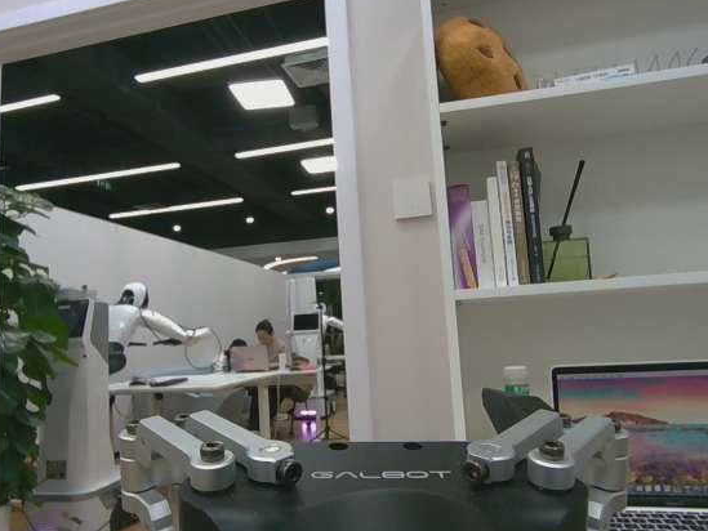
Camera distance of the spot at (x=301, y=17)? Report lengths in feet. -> 15.2 feet.
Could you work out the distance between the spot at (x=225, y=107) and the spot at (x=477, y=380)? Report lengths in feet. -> 19.4 feet.
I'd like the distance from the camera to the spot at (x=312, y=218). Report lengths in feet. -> 22.0 feet.
